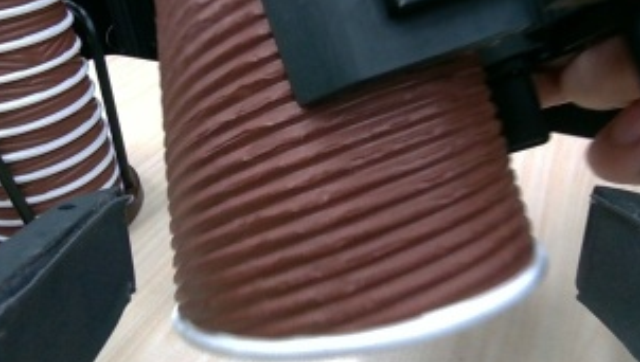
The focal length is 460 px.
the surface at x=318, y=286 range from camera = 2.7 in
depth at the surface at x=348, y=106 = 2.7 in
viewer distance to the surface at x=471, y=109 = 3.0 in
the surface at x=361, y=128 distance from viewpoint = 2.7 in
